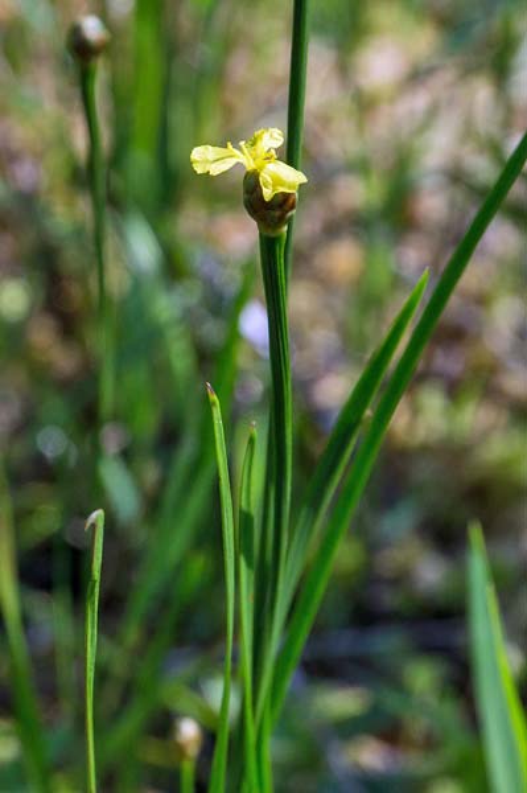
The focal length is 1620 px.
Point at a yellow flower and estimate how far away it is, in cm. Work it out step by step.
Pixel: (251, 161)
Edges: (193, 150), (305, 177)
Size in pixels = sqrt((305 - 193)^2 + (177 - 150)^2) = 115 px
Real size: about 2.1 cm
Distance from the camera = focal length * real size / size in pixels = 1620 * 2.1 / 115 = 29.6 cm
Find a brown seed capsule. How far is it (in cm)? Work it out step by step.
Pixel: (267, 209)
Edges: (245, 176), (284, 229)
Size in pixels = sqrt((284 - 245)^2 + (229 - 176)^2) = 66 px
Real size: about 1.2 cm
Distance from the camera = focal length * real size / size in pixels = 1620 * 1.2 / 66 = 29.5 cm
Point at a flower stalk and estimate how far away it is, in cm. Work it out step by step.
Pixel: (89, 56)
Edges: (89, 16), (108, 416)
Size in pixels = sqrt((108 - 89)^2 + (416 - 16)^2) = 400 px
Real size: about 9.8 cm
Distance from the camera = focal length * real size / size in pixels = 1620 * 9.8 / 400 = 39.7 cm
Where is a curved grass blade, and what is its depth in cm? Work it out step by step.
Pixel: (333, 471)
Edges: (258, 713), (424, 272)
Size in pixels = sqrt((424 - 258)^2 + (713 - 272)^2) = 471 px
Real size: about 9.5 cm
Distance from the camera = focal length * real size / size in pixels = 1620 * 9.5 / 471 = 32.7 cm
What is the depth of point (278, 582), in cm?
32.7
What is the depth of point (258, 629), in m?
0.335
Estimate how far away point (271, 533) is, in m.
0.325
